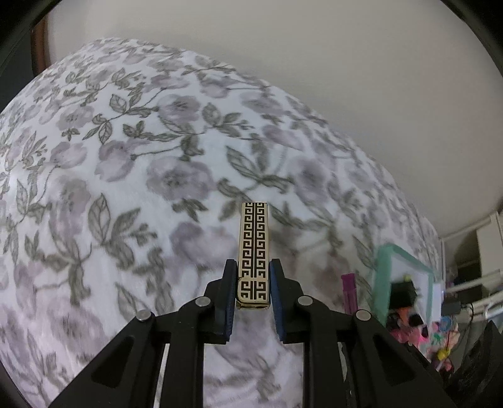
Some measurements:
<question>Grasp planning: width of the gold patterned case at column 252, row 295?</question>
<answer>1.9 cm</answer>
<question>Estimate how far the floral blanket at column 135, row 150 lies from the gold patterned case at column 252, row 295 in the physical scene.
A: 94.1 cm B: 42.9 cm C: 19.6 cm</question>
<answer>C: 19.6 cm</answer>
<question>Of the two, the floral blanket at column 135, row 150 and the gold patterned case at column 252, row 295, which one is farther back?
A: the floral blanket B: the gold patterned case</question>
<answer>A: the floral blanket</answer>
